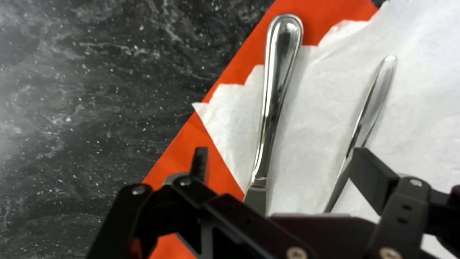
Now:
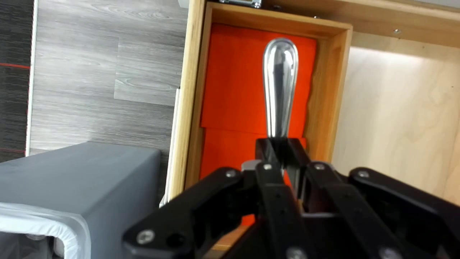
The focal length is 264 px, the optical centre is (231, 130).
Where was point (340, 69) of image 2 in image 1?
out of view
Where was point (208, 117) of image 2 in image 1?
out of view
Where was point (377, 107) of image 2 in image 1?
out of view
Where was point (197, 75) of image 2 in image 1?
out of view
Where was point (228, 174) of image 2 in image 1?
on the gripper
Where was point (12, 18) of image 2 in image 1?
out of view
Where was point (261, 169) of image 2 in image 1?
on the gripper
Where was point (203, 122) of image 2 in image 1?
out of view
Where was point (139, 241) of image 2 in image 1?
on the gripper
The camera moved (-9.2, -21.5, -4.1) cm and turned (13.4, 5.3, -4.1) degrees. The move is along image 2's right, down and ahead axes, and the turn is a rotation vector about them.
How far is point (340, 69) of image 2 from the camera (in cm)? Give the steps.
Match in image 1: out of view, so can't triangulate
Estimated depth ≈ 27.8 cm
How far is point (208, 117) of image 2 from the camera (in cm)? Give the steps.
Match in image 1: out of view, so can't triangulate
Estimated depth ≈ 31.9 cm
